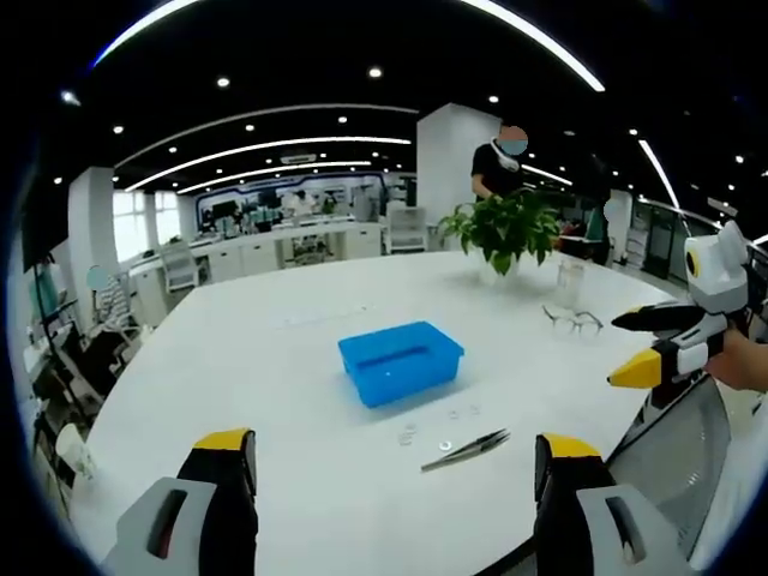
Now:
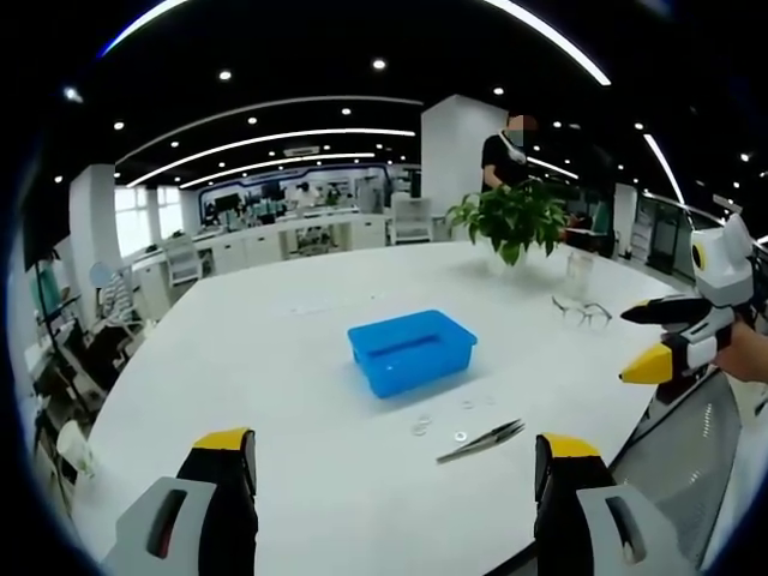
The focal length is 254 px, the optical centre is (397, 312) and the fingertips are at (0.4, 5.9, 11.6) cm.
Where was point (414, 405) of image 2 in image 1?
[402, 414]
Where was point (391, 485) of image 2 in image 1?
[379, 492]
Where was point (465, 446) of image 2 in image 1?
[450, 455]
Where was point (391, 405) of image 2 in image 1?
[381, 414]
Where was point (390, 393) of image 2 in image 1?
[379, 402]
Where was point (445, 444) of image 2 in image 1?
[431, 453]
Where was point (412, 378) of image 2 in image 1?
[401, 388]
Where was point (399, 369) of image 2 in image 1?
[388, 379]
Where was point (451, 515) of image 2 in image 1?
[437, 521]
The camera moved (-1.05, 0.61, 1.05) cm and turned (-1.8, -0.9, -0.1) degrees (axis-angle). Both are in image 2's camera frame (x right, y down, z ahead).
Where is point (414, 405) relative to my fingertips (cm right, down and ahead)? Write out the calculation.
Match in image 1: (402, 414)
Lens distortion: small
Without the rotation = (402, 414) rotated by (1.8, 0.9, 0.1) degrees = (406, 405)
Disparity in x = 406 − 414 = -8 px, too small to triangulate
Depth ≈ 32.0 cm
Right of the camera ≈ 2.2 cm
Down from the camera ≈ 12.2 cm
Offset = (right, down, depth) − fingertips = (2.2, 12.2, 32.0) − (0.4, 5.9, 11.6) = (1.8, 6.3, 20.4) cm
Between the fingers? no
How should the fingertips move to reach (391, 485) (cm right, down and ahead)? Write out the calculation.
Match in image 1: (379, 492)
Lens distortion: too large to triangulate
Depth ≈ 21.5 cm
Right of the camera ≈ -0.6 cm
Down from the camera ≈ 17.5 cm
Offset = (right, down, depth) − fingertips = (-0.6, 17.5, 21.5) − (0.4, 5.9, 11.6) = (-1.0, 11.6, 9.9) cm
Between the fingers? no
